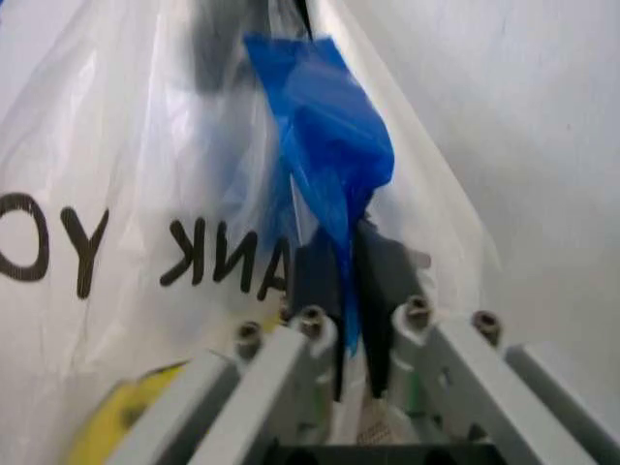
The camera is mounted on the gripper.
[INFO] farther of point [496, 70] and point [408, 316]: point [496, 70]
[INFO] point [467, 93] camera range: 20.4 cm
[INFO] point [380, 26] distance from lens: 19.8 cm
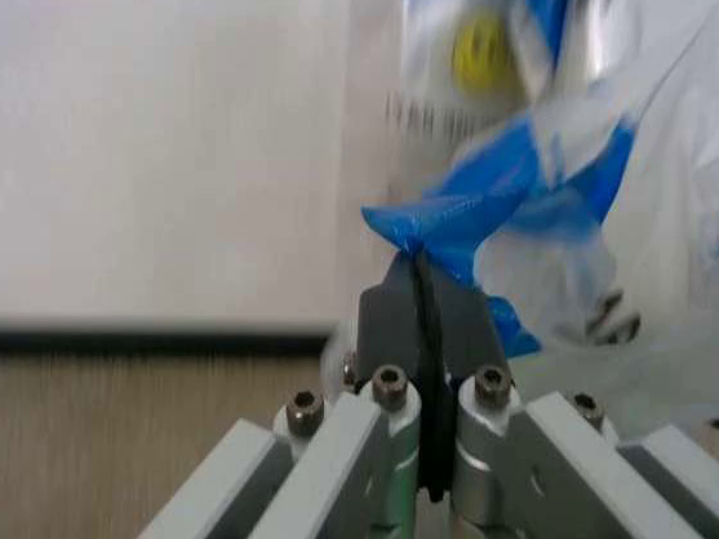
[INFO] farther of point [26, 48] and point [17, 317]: point [17, 317]
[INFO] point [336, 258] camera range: 56.8 cm
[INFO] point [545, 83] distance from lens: 41.6 cm
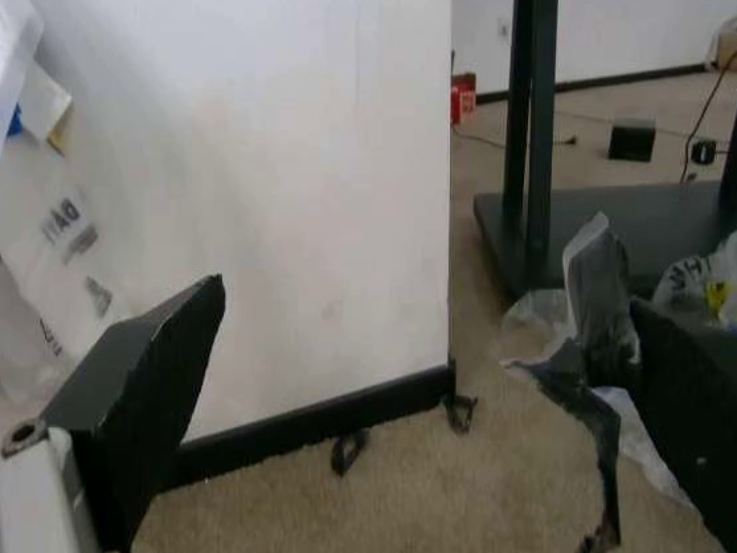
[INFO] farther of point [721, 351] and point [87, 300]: point [87, 300]
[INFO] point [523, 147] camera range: 101.8 cm
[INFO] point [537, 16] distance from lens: 79.7 cm
